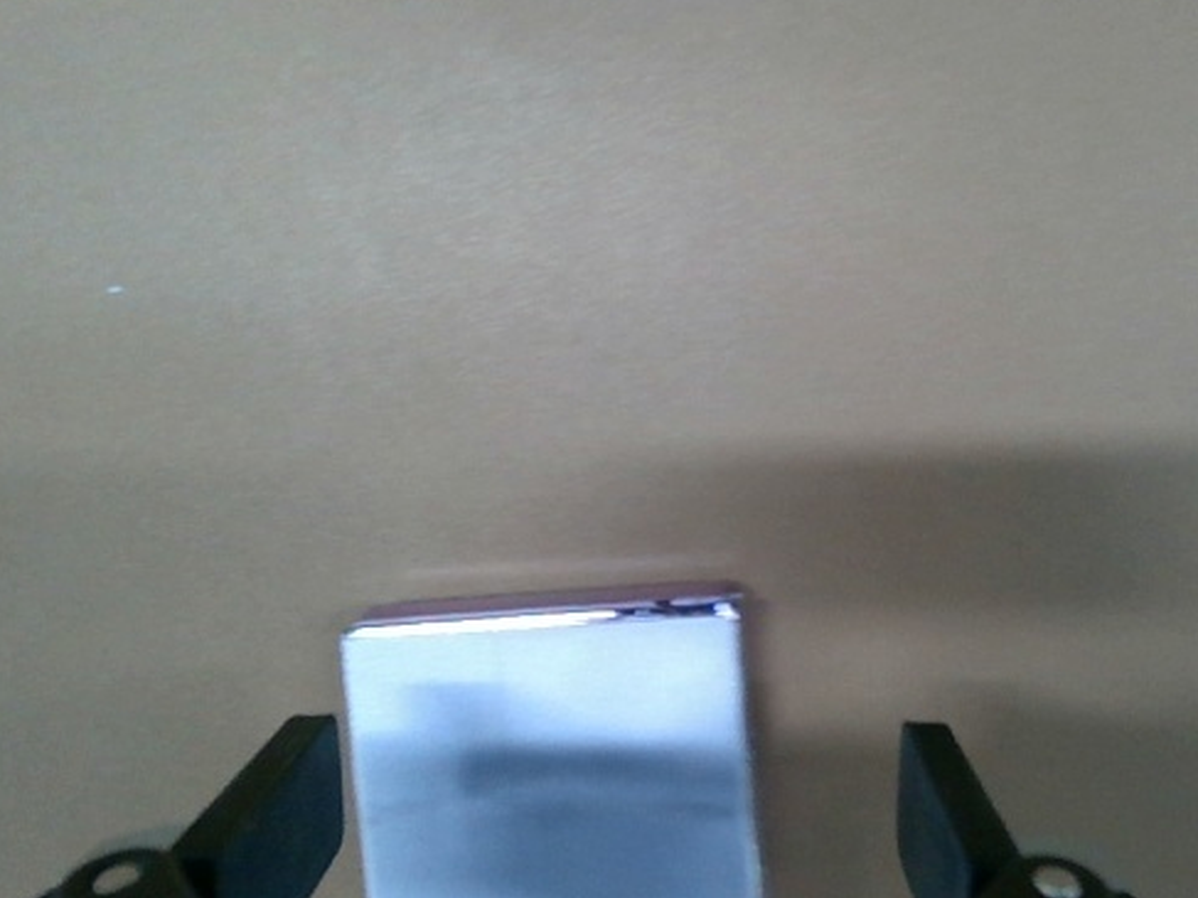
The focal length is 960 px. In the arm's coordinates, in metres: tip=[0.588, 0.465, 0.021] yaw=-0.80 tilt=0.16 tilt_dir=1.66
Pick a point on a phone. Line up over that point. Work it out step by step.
Phone: pixel (552, 741)
Where the gripper would land: (650, 702)
Gap right in the image ~ -0.019 m
Gap up in the image ~ -0.008 m
Image right, in the arm's axes = (cos(yaw), sin(yaw)) = (cos(-0.80), sin(-0.80)) = (0.697, -0.717)
Image up, in the arm's axes = (-sin(yaw), cos(yaw)) = (0.717, 0.697)
Move = gap right * image right + gap up * image up = -0.019 * (0.697, -0.717) + (-0.008) * (0.717, 0.697) = (-0.019, 0.008) m
New position = tip + move = (0.588, 0.465) + (-0.019, 0.008) = (0.569, 0.473) m
Length of the move = sqrt((-0.019)**2 + 0.008**2) = 0.021 m
Lined up already (within 0.02 m)? 0.021 >= 0.02, so no
